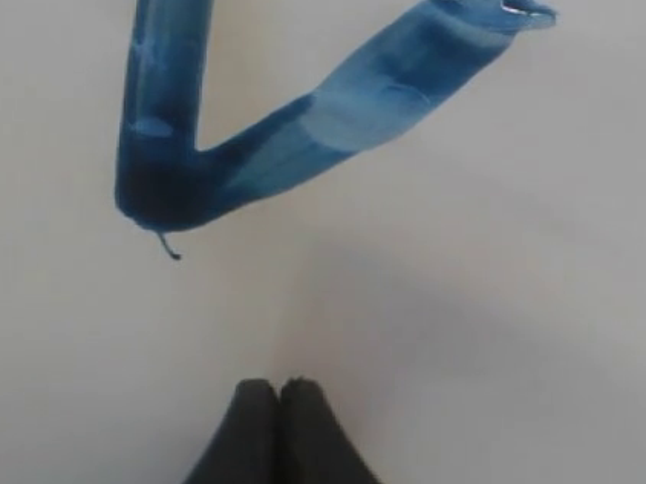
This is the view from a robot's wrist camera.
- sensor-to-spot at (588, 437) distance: 149 millimeters
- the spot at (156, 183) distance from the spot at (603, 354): 96 millimeters
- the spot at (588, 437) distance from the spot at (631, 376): 16 millimeters
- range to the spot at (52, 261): 145 millimeters
